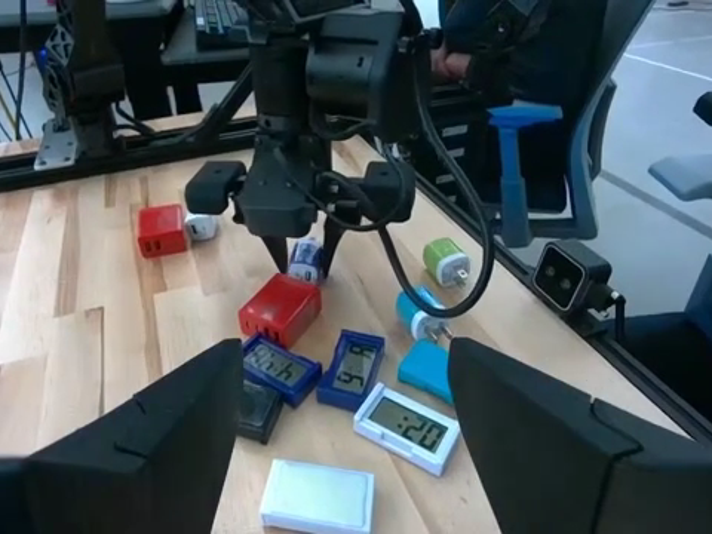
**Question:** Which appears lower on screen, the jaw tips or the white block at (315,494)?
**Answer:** In the picture, the white block at (315,494) appears lower than the jaw tips.

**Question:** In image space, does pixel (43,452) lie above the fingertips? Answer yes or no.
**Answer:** No.

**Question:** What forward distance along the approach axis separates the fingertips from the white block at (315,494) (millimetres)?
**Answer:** Looking down the gripper's axis, the fingertips are behind the white block at (315,494) by 116 mm.

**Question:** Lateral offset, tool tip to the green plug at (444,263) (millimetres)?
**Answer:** Lining my fingers up with the green plug at (444,263) takes a sideways move of 108 mm right.

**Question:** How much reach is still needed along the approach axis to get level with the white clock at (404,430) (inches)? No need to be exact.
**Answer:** The white clock at (404,430) lies ahead of the gripper tips, along the gripper axis, by 6 in.

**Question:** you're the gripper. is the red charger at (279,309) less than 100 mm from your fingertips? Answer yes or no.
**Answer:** No.

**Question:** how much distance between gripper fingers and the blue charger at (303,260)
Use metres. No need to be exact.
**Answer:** The blue charger at (303,260) sits 0.33 m from the gripper's fingertips.

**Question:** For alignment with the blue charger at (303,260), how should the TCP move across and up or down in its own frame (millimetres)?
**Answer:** The alignment correction needed for the blue charger at (303,260) in the gripper's frame is 15 mm left and 85 mm down.

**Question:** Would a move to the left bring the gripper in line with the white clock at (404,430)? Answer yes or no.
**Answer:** No.

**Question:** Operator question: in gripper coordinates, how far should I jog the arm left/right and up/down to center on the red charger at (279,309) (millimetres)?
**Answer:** The alignment correction needed for the red charger at (279,309) in the tool frame is 33 mm left and 102 mm down.

